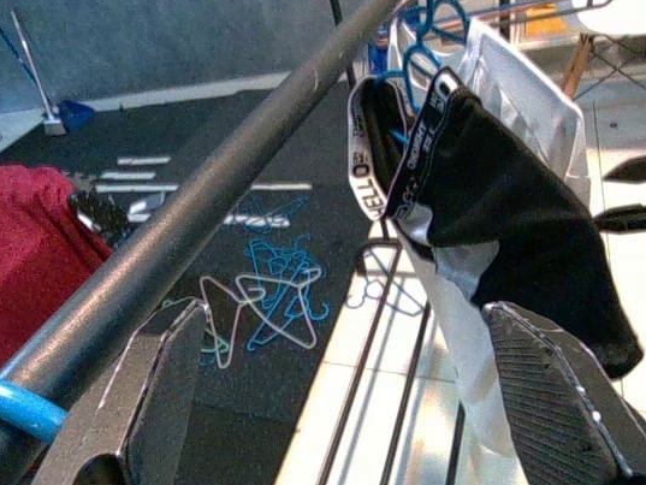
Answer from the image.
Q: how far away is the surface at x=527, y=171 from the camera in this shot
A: About 348 millimetres
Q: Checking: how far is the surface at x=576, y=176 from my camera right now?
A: About 446 millimetres
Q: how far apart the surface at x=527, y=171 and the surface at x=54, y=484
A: About 348 millimetres
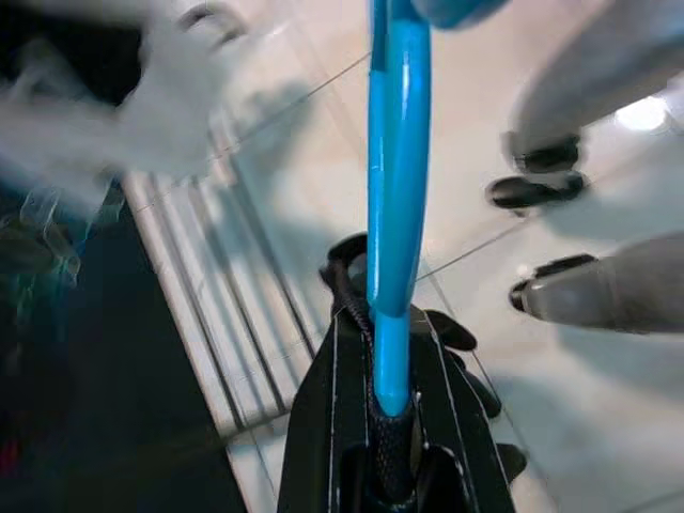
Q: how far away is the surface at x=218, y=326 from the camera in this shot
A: About 1083 millimetres
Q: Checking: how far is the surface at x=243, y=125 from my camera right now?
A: About 1150 millimetres
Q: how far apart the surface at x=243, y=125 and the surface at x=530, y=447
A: About 1001 millimetres
